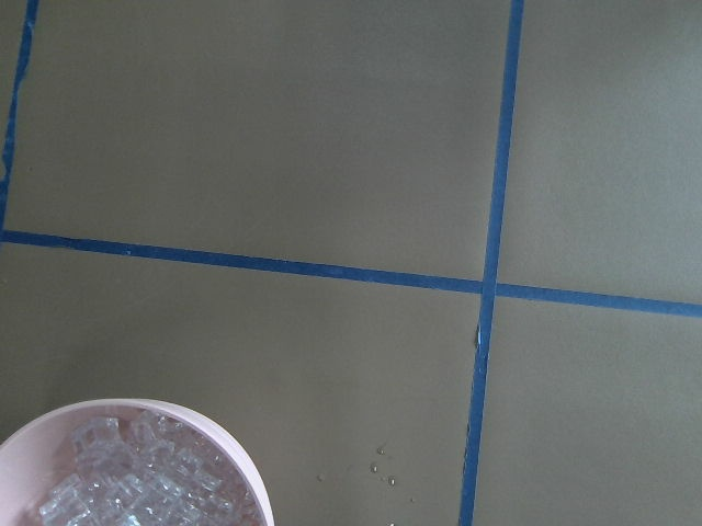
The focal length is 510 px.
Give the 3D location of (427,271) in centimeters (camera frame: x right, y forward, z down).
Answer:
(5.9, 40.1, 0.8)

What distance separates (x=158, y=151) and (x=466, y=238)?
0.260 metres

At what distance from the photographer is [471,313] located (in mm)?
398

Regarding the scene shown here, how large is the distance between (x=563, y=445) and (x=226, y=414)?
26.3 cm

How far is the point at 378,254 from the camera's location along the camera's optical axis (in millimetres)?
404

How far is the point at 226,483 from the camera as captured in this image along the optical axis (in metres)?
0.360

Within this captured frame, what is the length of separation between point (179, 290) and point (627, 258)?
1.168 ft

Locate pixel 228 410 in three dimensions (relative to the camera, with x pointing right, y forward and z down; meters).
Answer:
(-0.098, 0.402, 0.118)

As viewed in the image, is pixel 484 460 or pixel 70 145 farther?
pixel 70 145

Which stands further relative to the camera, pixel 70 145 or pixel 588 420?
pixel 70 145

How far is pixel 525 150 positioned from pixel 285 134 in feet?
0.632

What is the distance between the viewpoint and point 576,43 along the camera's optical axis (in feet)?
1.330

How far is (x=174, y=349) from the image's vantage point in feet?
1.334

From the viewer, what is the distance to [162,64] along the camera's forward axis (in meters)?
0.419

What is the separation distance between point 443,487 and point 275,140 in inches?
11.97

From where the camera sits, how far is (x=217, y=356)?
15.93 inches

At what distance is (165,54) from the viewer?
41.9 centimetres

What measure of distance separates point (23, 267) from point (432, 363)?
13.45 inches

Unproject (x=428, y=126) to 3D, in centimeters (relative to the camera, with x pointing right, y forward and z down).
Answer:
(6.1, 40.7, -10.8)

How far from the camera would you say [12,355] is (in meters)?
0.412
